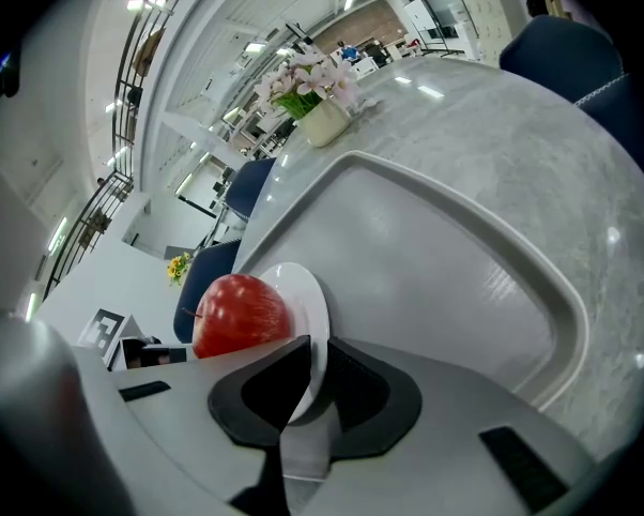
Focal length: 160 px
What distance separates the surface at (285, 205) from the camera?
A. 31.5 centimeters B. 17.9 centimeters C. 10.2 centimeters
A. 31.5 centimeters
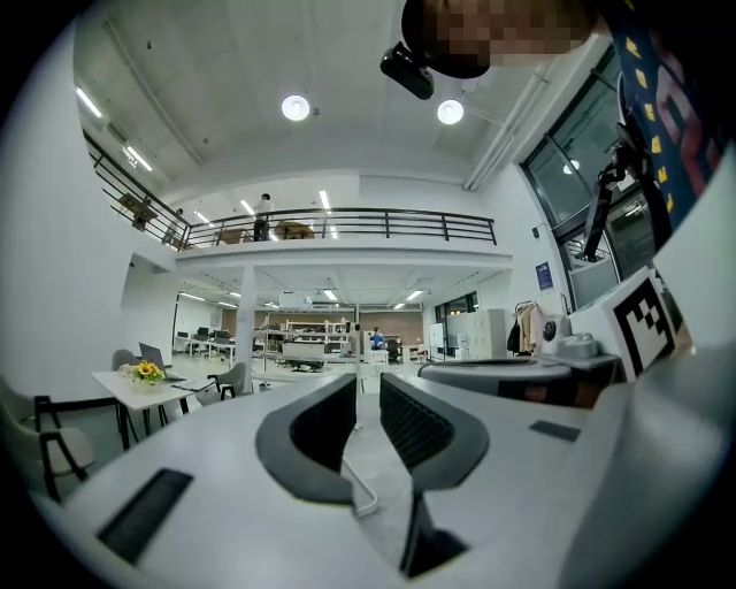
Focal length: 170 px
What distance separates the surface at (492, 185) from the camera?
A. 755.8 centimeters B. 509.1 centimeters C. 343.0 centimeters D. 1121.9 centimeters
C. 343.0 centimeters
